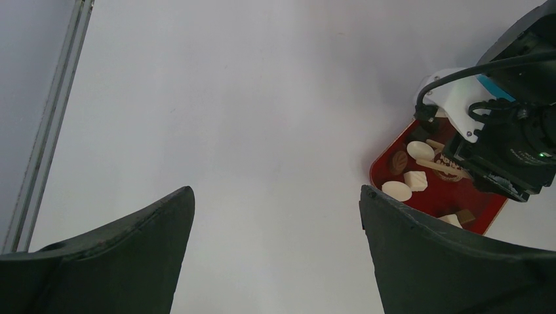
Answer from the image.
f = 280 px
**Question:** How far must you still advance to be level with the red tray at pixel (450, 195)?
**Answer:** ~13.1 centimetres

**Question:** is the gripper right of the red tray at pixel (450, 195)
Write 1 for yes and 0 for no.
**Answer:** 0

